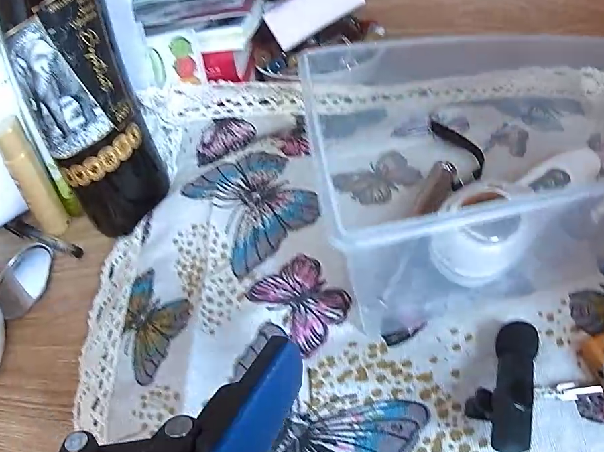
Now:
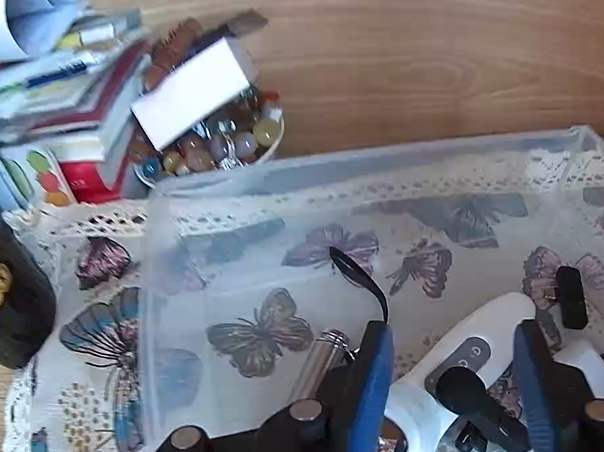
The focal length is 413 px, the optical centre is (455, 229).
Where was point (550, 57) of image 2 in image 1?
[591, 2]
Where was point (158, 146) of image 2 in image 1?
[284, 48]
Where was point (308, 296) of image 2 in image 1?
[414, 155]
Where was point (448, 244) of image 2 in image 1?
[524, 127]
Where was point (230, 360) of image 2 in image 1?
[350, 195]
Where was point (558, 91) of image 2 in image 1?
[600, 31]
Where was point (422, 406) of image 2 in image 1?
[523, 193]
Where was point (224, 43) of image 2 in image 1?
out of view
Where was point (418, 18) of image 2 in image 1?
out of view
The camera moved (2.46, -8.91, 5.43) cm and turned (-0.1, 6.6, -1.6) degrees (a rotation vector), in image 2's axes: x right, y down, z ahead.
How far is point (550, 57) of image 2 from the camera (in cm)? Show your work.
Same point in image 1: (591, 2)
Lens distortion: too large to triangulate
Estimated depth ~ 33.8 cm
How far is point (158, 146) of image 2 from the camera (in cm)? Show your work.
Same point in image 1: (284, 48)
Lens distortion: too large to triangulate
Estimated depth ~ 19.5 cm
